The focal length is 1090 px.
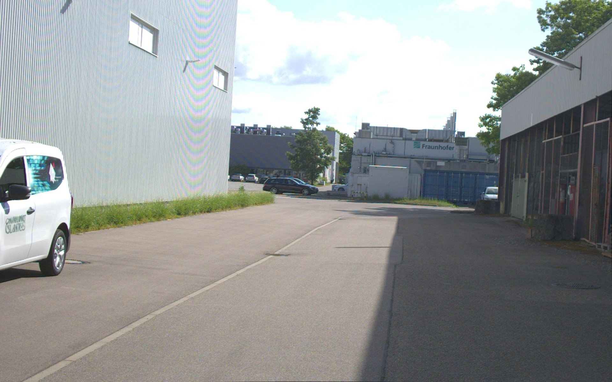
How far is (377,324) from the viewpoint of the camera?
1152 centimetres

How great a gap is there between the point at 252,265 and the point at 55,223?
5782mm

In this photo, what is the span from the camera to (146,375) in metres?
8.43

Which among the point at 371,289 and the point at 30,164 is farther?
the point at 371,289

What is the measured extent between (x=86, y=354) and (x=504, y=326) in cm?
466

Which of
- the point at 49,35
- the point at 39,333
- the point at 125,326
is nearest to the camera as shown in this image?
the point at 39,333

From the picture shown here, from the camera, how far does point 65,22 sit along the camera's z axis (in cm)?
2906

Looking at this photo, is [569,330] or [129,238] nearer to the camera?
[569,330]

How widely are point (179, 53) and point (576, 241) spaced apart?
19089 mm

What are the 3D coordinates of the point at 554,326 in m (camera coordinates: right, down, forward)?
(2.74, 1.52, 11.94)

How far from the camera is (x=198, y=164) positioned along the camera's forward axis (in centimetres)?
4789

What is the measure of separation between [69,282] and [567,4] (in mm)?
56620

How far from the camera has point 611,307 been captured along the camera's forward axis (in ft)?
45.9

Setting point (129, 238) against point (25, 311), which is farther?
point (129, 238)

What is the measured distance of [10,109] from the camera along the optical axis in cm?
2557

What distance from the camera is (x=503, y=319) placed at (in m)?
12.4

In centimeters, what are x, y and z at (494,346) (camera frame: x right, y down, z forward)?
(179, 149, 1027)

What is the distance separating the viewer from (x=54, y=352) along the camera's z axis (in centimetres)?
928

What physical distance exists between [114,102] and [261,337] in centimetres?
2463

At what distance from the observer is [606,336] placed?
11.3 meters

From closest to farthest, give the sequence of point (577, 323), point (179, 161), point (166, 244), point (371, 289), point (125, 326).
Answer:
point (125, 326) → point (577, 323) → point (371, 289) → point (166, 244) → point (179, 161)

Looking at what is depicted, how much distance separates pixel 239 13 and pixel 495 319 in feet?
148

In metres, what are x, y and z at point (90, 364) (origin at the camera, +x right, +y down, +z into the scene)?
(-1.75, 1.44, 8.96)
